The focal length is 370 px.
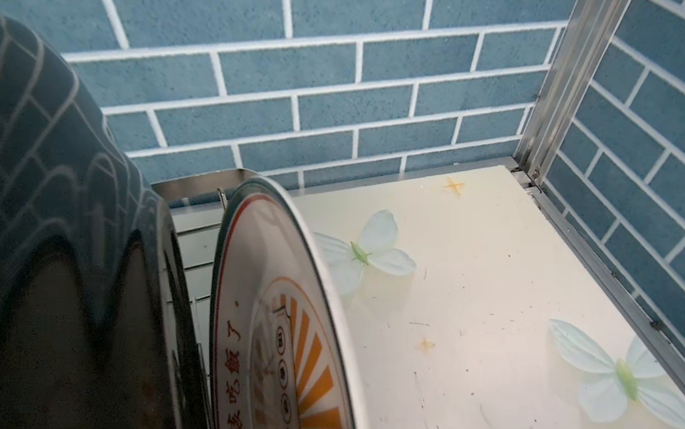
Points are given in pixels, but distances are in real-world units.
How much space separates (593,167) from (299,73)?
1.100ft

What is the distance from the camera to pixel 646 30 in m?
0.353

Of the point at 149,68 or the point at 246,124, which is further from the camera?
the point at 246,124

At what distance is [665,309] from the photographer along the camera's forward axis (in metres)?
0.346

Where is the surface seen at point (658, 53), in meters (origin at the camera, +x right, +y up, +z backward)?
(0.286, 0.135, -0.344)

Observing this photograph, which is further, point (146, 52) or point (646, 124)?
point (646, 124)

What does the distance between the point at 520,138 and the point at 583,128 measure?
0.243ft

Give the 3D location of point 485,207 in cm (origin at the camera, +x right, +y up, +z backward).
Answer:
(15.7, 0.5, -40.4)

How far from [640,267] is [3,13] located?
576 millimetres

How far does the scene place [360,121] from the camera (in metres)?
0.414

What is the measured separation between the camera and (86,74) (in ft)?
1.070

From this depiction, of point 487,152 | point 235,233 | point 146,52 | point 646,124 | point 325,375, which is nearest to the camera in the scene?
point 325,375

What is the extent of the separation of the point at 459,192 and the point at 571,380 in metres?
0.214

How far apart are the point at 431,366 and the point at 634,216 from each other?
0.275 m

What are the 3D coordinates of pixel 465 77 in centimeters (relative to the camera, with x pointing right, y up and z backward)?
(13.2, 13.2, -41.3)

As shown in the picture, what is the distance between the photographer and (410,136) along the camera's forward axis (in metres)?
0.442

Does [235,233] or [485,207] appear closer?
[235,233]

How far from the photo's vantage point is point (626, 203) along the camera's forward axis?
1.251 ft

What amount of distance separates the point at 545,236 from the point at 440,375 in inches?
7.67

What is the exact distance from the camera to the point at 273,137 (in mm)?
399

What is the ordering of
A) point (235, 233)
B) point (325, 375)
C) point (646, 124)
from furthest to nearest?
point (646, 124), point (235, 233), point (325, 375)

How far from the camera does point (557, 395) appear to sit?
259mm

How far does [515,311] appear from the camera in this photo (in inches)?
12.27
